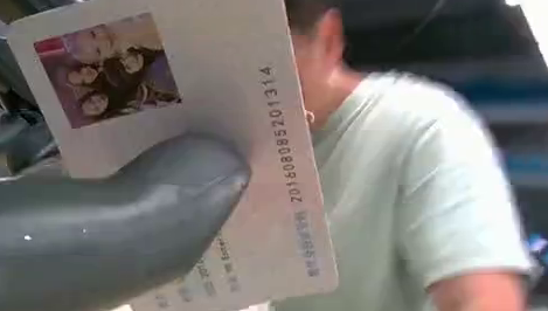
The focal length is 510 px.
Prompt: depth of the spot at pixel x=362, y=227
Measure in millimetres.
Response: 670

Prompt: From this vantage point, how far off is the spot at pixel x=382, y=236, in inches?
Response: 26.0

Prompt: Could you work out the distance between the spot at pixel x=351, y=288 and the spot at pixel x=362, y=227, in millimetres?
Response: 81

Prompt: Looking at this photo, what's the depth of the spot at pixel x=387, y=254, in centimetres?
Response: 66.0

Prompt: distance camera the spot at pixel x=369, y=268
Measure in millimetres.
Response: 665

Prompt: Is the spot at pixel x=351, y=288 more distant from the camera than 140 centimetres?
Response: no

